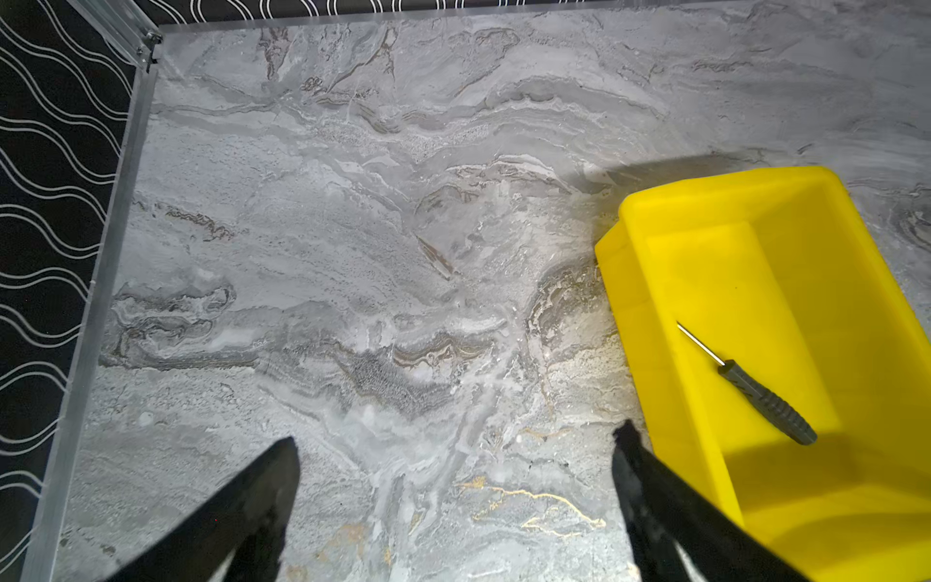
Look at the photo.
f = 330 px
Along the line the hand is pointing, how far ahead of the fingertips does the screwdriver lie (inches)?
Roughly 5.1 inches
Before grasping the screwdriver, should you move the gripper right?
Yes
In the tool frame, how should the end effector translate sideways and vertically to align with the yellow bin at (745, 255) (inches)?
10.7 inches right, 1.3 inches down
